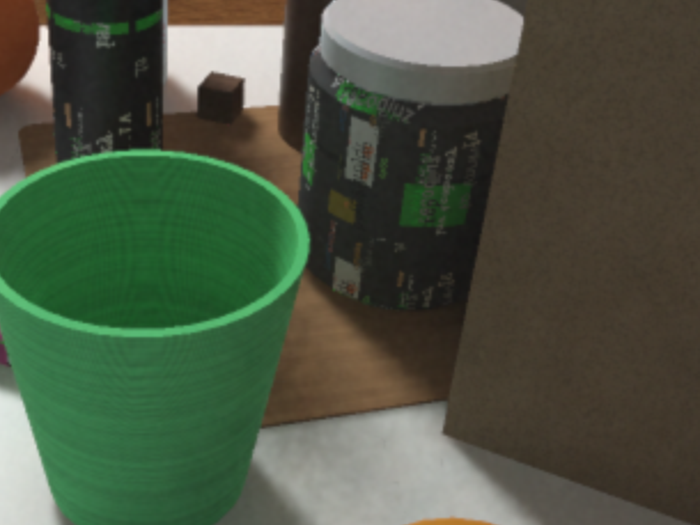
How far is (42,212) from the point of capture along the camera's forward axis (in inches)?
13.01

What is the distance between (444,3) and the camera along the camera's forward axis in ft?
1.405

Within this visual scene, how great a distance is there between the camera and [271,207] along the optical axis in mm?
333

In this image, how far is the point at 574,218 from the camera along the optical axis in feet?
1.077

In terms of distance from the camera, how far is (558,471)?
1.245 feet

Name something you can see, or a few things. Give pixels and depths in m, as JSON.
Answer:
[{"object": "jar", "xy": [405, 140], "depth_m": 0.394}, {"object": "block", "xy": [221, 97], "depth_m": 0.546}, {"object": "bottle", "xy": [104, 8], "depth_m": 0.428}, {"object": "cup", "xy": [159, 395], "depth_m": 0.288}]

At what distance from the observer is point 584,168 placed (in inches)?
12.56

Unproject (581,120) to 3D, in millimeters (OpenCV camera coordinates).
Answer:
(63, -39, 312)

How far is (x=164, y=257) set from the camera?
14.12 inches

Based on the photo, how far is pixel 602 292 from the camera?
0.337 metres
